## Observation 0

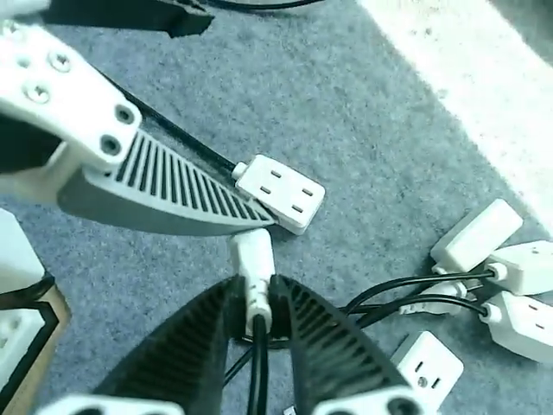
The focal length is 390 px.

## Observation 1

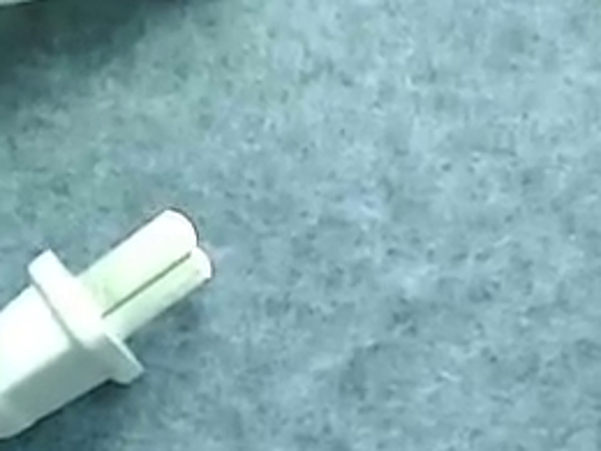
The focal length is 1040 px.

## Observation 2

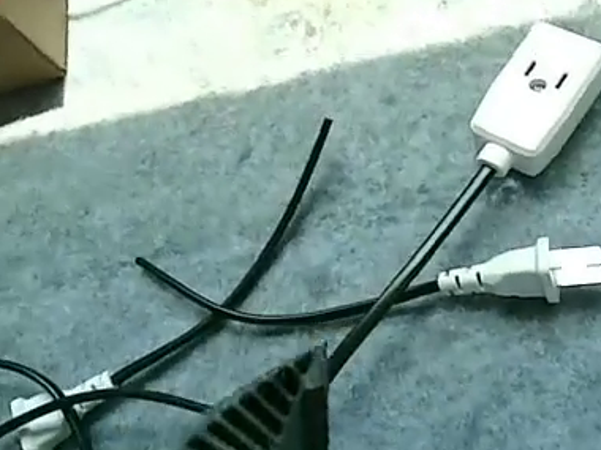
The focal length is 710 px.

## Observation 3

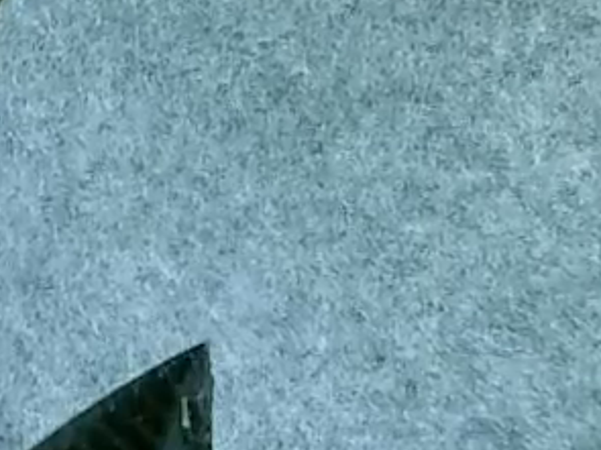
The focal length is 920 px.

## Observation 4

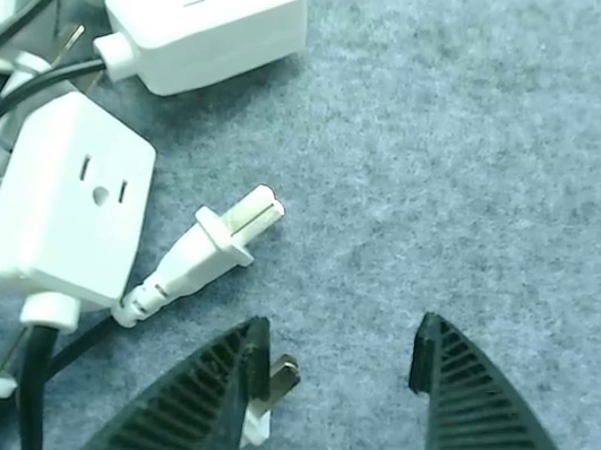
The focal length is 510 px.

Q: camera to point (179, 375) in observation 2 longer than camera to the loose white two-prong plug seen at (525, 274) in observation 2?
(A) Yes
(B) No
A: A
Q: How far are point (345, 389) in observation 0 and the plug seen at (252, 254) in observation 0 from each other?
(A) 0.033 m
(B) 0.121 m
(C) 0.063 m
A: C
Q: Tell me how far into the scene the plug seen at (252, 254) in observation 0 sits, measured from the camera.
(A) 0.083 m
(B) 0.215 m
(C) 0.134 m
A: C
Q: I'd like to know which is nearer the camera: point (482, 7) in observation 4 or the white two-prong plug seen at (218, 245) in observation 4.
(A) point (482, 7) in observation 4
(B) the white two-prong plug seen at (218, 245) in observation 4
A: B
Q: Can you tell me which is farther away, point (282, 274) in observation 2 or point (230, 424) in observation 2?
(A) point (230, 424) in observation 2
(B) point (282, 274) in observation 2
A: B
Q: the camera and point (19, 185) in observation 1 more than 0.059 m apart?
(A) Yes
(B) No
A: A
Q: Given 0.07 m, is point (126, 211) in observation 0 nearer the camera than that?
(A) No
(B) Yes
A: A
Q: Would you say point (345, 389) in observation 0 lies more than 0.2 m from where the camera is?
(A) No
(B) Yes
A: A
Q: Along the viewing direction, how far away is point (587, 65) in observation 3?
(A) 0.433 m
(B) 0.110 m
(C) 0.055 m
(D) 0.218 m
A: D
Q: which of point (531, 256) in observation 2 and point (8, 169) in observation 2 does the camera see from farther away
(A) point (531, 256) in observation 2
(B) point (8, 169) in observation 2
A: B
